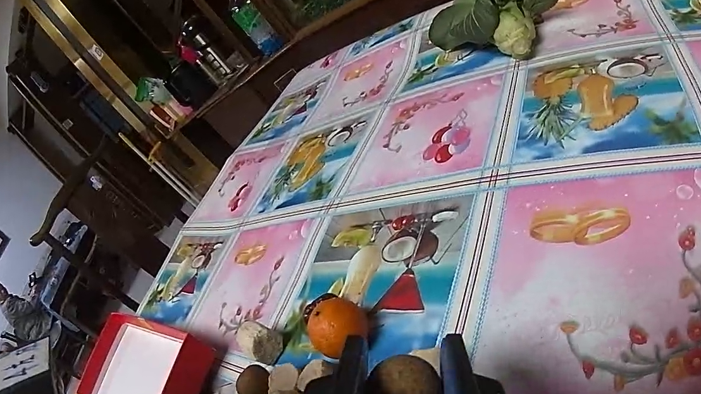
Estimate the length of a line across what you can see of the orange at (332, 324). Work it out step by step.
True size: about 3.2 cm
Opposite edges: (310, 342), (356, 305)
Apparent size = sqrt((356 - 310)^2 + (342 - 305)^2) = 59 px
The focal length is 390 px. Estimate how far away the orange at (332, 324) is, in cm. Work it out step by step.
Distance = focal length * true size / apparent size = 390 * 3.2 / 59 = 21.2 cm
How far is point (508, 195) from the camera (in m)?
0.223
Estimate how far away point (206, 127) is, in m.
2.013
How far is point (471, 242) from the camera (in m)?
0.218
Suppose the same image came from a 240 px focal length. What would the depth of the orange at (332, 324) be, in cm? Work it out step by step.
Distance = focal length * true size / apparent size = 240 * 3.2 / 59 = 13.0 cm
